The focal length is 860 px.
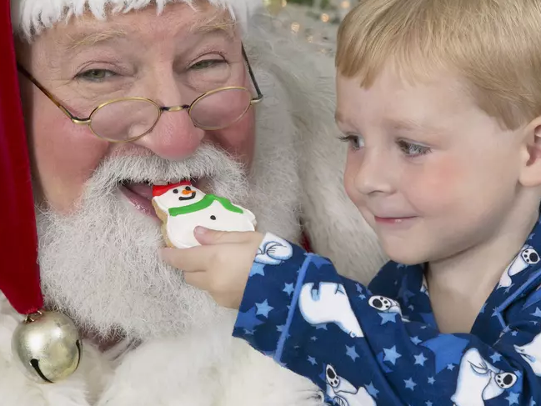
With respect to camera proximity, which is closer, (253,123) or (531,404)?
(531,404)

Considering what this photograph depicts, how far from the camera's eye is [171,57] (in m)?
1.52

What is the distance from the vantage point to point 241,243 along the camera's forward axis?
54.0 inches

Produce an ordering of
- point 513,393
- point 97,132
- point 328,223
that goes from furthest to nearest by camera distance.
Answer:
point 328,223
point 97,132
point 513,393

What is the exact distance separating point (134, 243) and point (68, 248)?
0.13m

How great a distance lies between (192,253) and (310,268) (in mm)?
208

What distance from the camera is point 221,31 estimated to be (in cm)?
158

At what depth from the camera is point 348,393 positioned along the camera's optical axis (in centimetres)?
135

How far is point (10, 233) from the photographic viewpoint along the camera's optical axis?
1.56 metres

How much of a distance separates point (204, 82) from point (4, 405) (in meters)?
0.66

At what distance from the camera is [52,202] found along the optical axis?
1613 mm

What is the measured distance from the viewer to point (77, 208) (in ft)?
5.20

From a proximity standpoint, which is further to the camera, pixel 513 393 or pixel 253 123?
pixel 253 123

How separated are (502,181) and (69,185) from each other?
2.52 feet

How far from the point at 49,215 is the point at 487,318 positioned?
0.81 metres

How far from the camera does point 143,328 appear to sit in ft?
5.35

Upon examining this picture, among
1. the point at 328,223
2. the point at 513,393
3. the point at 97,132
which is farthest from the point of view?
the point at 328,223

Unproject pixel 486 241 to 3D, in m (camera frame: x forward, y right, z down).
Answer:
(1.53, 0.39, 0.07)

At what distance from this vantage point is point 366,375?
1.30m

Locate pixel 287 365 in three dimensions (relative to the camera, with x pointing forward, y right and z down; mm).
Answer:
(1367, 27, 256)

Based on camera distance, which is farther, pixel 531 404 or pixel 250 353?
pixel 250 353

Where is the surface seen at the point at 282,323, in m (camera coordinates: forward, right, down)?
(1.31, 0.02, 0.18)

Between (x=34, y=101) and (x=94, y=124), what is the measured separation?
13 cm
